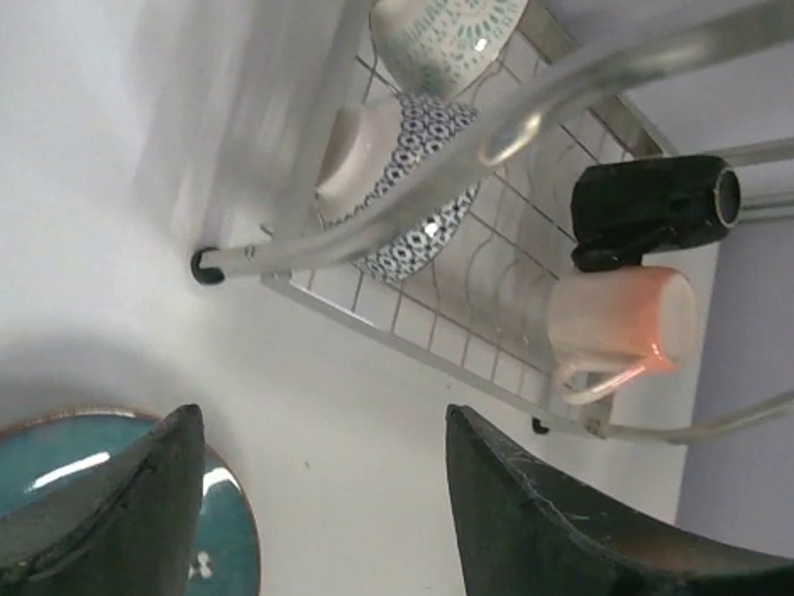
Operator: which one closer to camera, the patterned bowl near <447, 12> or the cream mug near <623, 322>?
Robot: patterned bowl
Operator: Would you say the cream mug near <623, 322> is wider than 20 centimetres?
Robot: No.
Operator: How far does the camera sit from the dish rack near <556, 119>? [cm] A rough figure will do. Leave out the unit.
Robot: 24
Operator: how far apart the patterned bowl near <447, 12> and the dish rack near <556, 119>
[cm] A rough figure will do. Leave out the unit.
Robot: 16
